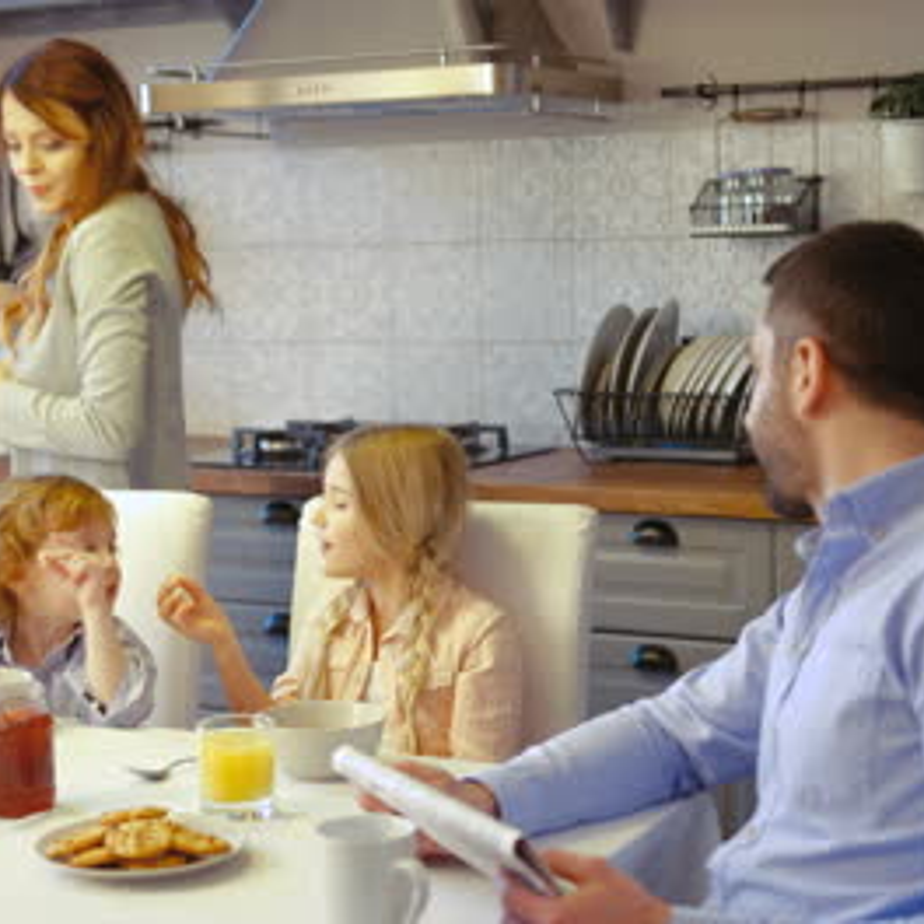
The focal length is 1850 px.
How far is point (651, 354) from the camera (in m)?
3.348
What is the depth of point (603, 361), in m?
3.389
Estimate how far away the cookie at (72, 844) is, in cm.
145.3
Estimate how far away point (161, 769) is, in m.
1.712
